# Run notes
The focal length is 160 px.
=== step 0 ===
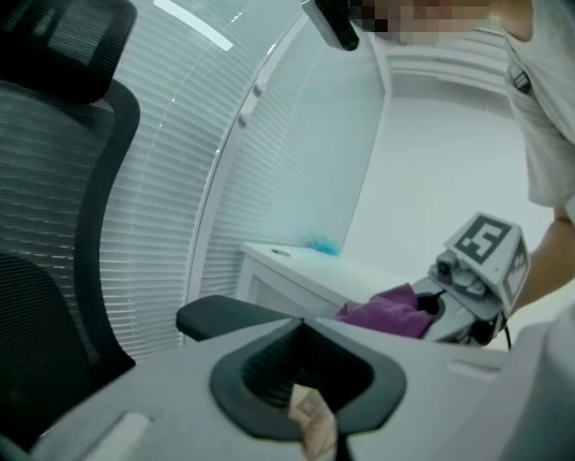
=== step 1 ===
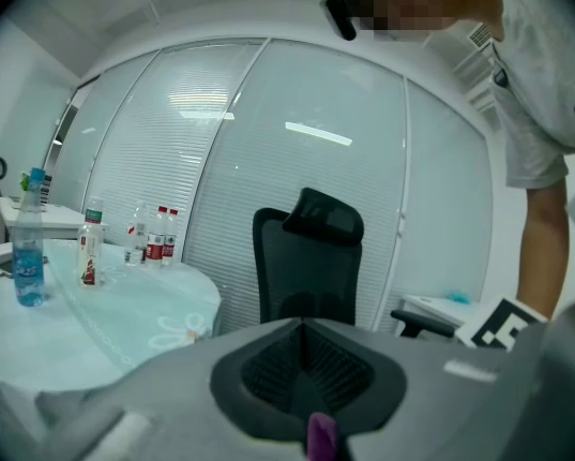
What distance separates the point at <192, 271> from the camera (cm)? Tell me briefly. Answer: Roughly 58.9 centimetres from the viewpoint.
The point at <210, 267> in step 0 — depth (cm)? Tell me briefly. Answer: Estimated at 46.0 centimetres.
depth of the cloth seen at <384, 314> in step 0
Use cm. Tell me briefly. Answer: The depth is 13.1 centimetres.
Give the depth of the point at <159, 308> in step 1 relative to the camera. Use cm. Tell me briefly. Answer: 28.2 centimetres or so.
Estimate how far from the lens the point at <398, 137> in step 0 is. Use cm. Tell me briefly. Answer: 114.5 centimetres from the camera.
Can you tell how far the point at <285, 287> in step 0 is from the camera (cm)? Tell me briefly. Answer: 38.7 centimetres or so.
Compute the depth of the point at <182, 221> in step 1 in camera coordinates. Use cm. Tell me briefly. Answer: It's 75.4 centimetres away.
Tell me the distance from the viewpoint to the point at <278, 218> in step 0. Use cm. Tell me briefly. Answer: It's 63.5 centimetres away.
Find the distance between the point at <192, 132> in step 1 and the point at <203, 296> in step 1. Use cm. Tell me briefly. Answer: Straight line: 89.8 centimetres.
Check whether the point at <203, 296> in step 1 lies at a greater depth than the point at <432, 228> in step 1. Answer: No.
